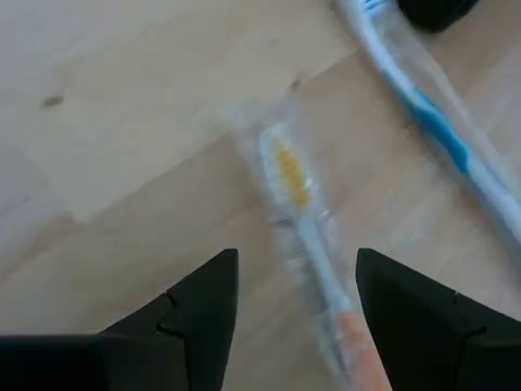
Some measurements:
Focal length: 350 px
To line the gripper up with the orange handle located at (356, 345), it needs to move 2.3 cm to the right.
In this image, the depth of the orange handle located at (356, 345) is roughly 12.2 cm.
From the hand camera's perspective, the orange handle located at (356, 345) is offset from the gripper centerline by 3.5 cm down.
